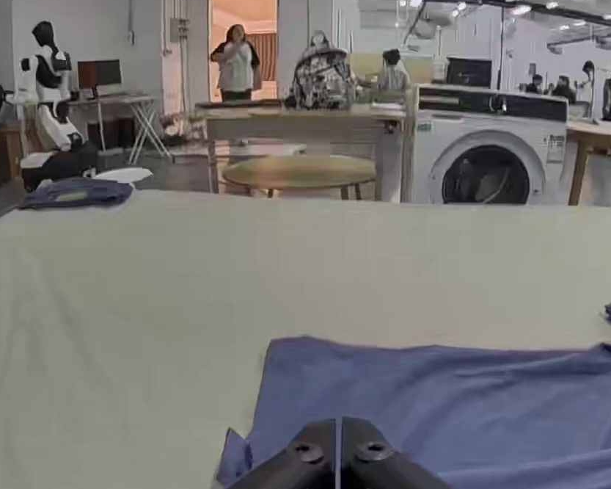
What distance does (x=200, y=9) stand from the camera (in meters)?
5.756

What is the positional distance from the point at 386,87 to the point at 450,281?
18.518 feet

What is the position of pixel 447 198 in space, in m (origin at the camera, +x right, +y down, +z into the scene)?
(0.529, -0.172, 1.499)

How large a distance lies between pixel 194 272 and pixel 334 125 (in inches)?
42.69

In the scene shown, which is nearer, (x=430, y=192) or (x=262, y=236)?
(x=262, y=236)

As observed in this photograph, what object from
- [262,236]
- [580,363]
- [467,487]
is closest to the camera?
[467,487]

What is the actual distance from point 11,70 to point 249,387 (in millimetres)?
5080

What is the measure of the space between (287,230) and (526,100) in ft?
3.501

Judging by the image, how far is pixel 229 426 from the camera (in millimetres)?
349

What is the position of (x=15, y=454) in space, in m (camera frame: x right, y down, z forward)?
(-0.260, 0.186, 0.286)

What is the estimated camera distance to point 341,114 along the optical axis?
1.519m

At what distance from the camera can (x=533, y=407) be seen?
1.128ft

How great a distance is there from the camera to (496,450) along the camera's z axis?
0.307 m

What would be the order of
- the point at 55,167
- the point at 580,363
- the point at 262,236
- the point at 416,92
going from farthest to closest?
the point at 55,167
the point at 416,92
the point at 262,236
the point at 580,363

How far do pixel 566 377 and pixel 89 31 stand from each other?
20.437ft

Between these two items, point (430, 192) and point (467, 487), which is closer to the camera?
point (467, 487)

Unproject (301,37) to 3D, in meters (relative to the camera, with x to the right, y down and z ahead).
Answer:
(-0.085, -3.085, 5.740)

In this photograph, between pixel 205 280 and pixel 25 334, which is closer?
pixel 25 334

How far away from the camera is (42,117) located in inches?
123.45

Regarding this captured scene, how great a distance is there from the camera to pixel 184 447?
0.322m

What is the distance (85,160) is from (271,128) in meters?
2.538

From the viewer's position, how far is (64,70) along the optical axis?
311.5cm

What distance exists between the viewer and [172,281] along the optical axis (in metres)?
0.593
